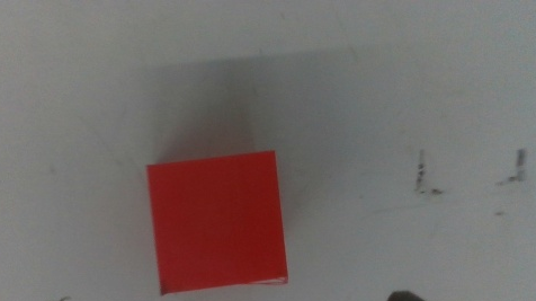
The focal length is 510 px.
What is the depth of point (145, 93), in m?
0.233
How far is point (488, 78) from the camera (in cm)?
23.9
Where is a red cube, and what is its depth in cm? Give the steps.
Pixel: (215, 221)
Endpoints: (153, 229), (282, 216)
Size in the image = √((282 − 153)² + (229 − 216)²) = 130 px
Real size ≈ 4.8 cm
Depth = focal length × real size ÷ size in the image = 510 × 4.8 ÷ 130 = 18.8 cm
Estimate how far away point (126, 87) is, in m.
0.233
